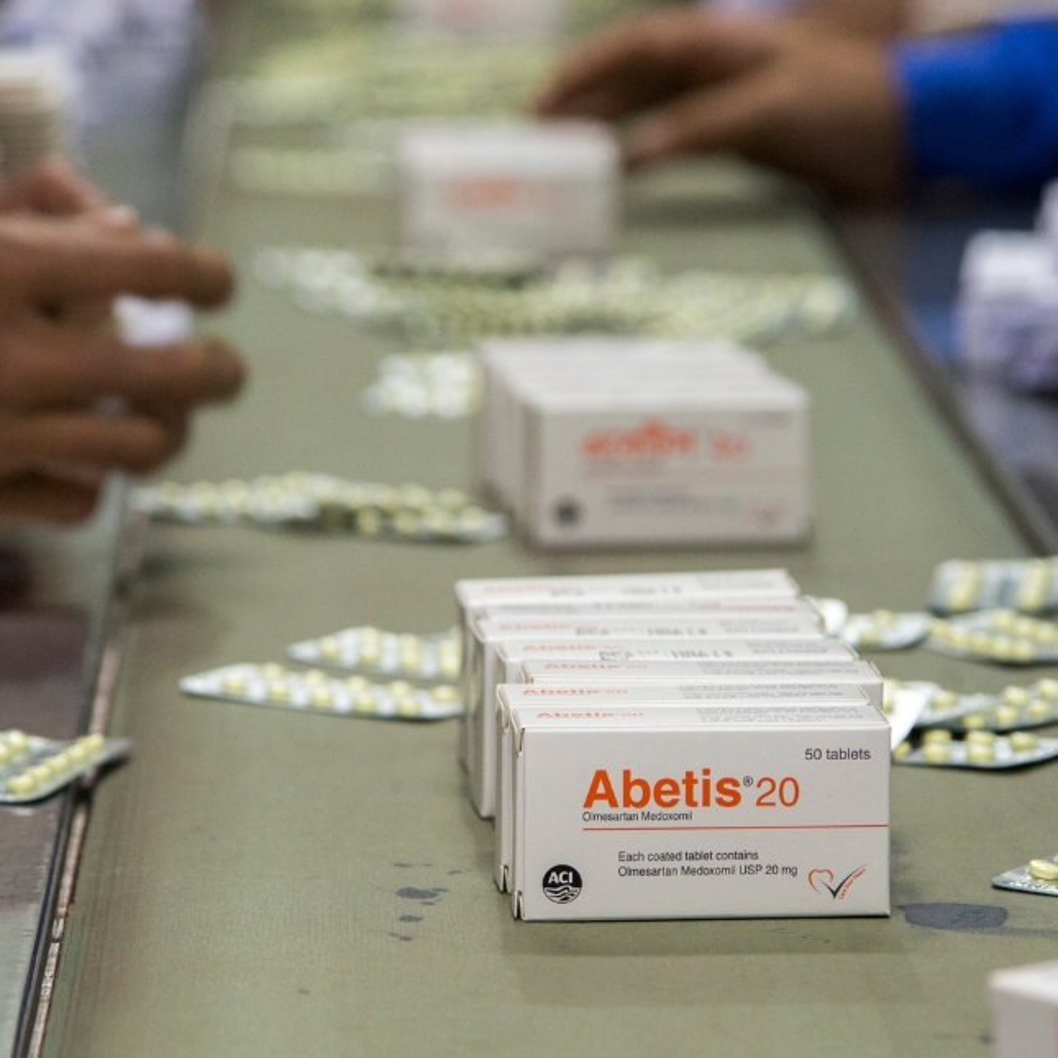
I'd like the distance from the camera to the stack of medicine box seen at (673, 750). 86.2 centimetres.
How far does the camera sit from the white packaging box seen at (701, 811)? 86.6 centimetres.
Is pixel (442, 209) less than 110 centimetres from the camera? No.
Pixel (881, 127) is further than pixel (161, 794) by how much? 71.7 centimetres.
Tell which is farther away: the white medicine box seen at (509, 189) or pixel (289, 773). The white medicine box seen at (509, 189).
